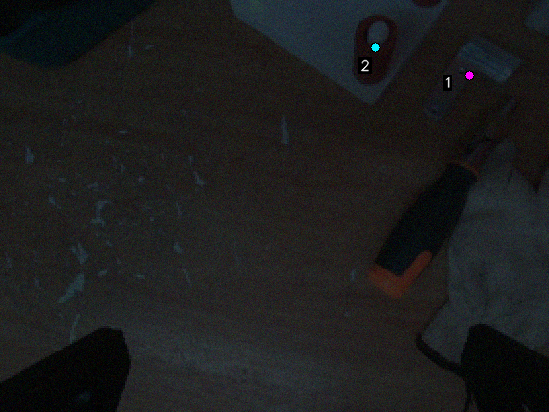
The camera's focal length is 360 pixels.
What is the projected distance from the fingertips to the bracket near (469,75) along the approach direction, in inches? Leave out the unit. 9.9
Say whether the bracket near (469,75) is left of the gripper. Nope
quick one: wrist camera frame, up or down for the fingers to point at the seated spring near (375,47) up
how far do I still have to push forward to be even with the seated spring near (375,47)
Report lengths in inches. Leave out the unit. 8.2
